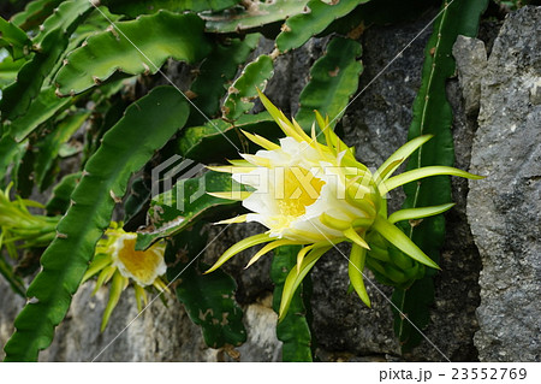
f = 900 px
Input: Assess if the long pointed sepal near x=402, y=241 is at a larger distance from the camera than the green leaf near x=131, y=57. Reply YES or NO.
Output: NO
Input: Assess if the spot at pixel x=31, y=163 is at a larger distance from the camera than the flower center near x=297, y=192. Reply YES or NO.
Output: YES
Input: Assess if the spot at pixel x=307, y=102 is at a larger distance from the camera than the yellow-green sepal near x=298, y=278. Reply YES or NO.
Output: YES
